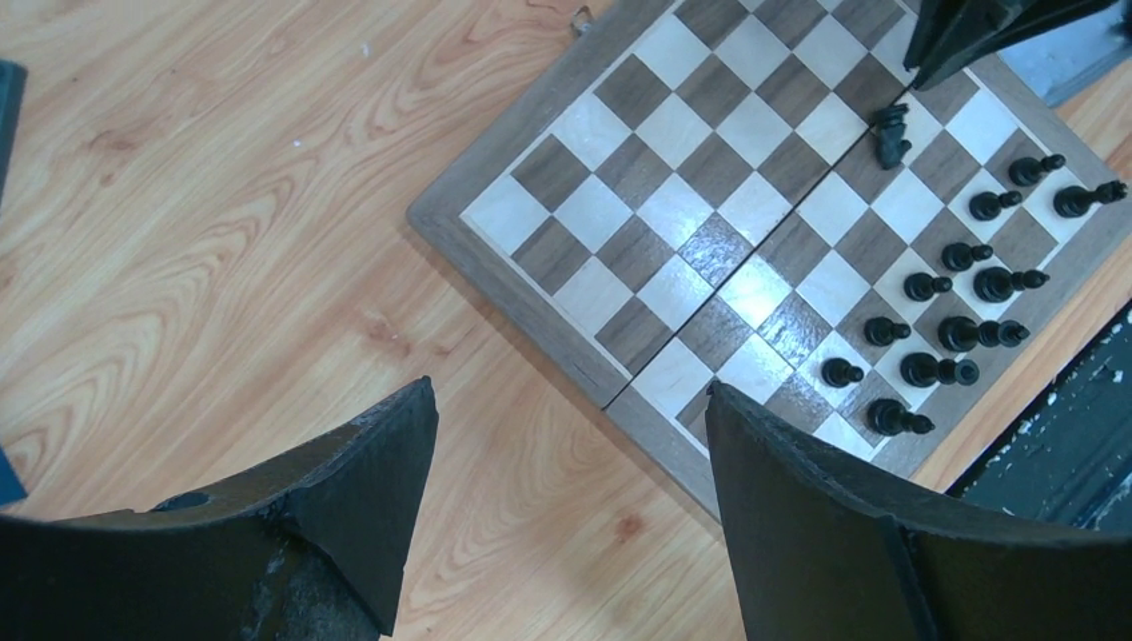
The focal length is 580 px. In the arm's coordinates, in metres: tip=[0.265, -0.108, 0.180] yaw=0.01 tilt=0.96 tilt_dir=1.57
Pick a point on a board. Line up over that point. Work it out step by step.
Board: pixel (697, 230)
Going straight down, the gripper lands at: (567, 379)
Offset right in the picture ≈ 0.067 m
Offset up in the picture ≈ 0.078 m
Picture right, in the arm's axes = (cos(yaw), sin(yaw)) = (cos(0.01), sin(0.01)) = (1.000, 0.010)
Picture up, in the arm's axes = (-sin(yaw), cos(yaw)) = (-0.010, 1.000)
Move = offset right · picture right + offset up · picture up = 0.067 · (1.000, 0.010) + 0.078 · (-0.010, 1.000) = (0.066, 0.079) m
Target = tip + move = (0.265, -0.108) + (0.066, 0.079) = (0.331, -0.029) m
Distance to move = √(0.066² + 0.079²) = 0.103 m
Lined up before moving (within 0.02 m)? 0.103 ≥ 0.02, so no
